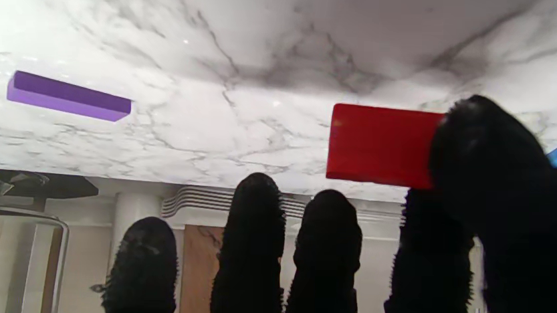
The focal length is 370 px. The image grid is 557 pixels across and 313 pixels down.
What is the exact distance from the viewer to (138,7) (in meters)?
0.099

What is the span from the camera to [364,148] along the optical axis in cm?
10.2

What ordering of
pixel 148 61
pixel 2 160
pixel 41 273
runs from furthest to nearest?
pixel 41 273 > pixel 2 160 > pixel 148 61

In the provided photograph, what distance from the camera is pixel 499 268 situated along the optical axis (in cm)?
5.8

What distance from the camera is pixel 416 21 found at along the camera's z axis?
0.313 ft

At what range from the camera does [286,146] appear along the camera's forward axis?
259 millimetres

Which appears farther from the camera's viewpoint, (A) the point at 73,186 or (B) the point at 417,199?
(A) the point at 73,186

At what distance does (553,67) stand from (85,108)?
18.2 centimetres

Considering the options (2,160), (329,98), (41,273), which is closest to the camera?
(329,98)

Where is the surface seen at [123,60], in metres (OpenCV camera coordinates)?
(-0.053, -0.033, 0.132)

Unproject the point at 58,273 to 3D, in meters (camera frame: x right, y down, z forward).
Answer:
(-0.292, 0.158, 0.498)

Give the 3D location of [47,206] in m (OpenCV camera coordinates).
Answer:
(-0.316, 0.070, 0.520)

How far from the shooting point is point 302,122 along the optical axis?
7.78 inches

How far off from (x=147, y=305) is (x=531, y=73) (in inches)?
5.69

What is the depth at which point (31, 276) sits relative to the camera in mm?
488

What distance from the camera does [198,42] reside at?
0.116m

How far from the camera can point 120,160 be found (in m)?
0.360

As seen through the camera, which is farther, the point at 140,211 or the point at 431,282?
the point at 140,211

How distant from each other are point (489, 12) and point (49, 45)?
0.426 ft

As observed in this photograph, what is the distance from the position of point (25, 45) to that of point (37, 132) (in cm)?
14.8

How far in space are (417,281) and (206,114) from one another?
0.129 meters

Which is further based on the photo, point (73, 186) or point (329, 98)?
point (73, 186)
